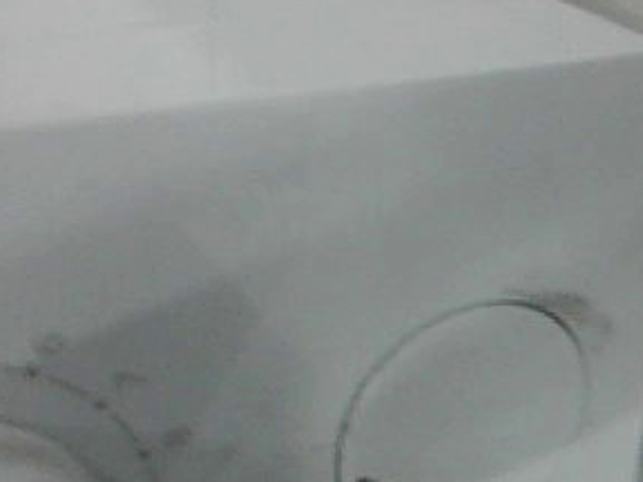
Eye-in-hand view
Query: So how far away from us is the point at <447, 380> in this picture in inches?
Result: Around 5.2 inches.
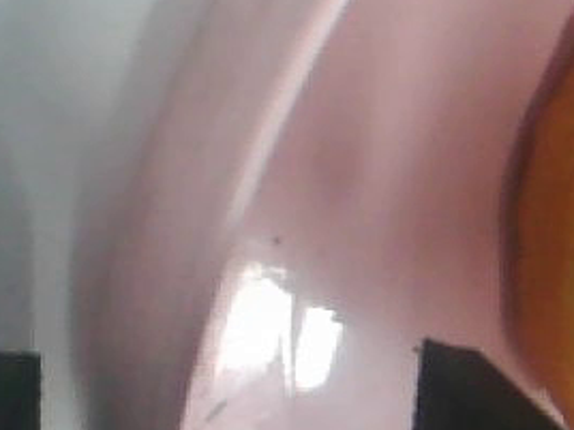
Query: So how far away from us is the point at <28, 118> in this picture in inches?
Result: Around 5.1 inches.
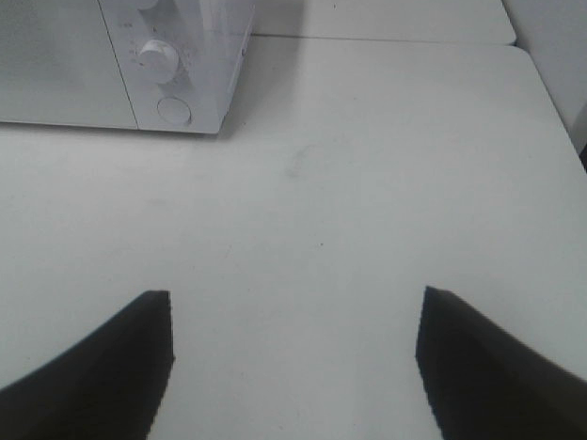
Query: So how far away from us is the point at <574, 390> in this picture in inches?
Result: Around 3.0 inches.
